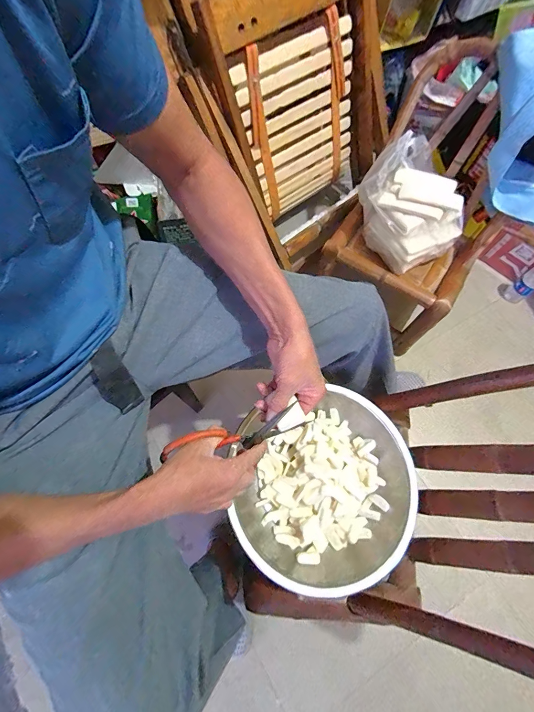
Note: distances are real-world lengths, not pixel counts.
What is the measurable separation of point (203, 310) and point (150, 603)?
14.66 inches

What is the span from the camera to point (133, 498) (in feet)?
1.181

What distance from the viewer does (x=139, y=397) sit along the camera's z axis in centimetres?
45.1

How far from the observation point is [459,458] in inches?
22.95

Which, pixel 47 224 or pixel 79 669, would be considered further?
pixel 79 669

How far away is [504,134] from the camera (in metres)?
0.742

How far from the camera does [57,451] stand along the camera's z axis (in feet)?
1.365

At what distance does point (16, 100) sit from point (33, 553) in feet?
1.240

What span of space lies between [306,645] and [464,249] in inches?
42.95

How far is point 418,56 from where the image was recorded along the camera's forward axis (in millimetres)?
1094

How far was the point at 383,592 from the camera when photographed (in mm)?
594

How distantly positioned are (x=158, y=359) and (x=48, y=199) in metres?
0.241

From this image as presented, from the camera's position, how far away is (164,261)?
481 mm

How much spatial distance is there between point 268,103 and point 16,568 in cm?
104.5

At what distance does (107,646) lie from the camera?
34.3 centimetres

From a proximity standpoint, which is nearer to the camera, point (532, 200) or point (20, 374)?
point (20, 374)

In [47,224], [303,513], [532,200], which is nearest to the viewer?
[47,224]

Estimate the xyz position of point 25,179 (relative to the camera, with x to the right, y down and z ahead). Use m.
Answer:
(-0.169, -0.123, 0.238)

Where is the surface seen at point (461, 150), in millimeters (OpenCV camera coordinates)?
(576, -607, 1006)

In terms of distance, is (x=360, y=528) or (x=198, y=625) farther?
(x=360, y=528)

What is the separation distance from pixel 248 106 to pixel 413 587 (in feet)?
3.559

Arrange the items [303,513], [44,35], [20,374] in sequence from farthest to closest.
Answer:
[303,513]
[20,374]
[44,35]

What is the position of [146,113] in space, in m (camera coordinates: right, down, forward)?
(-0.111, -0.223, 0.313)
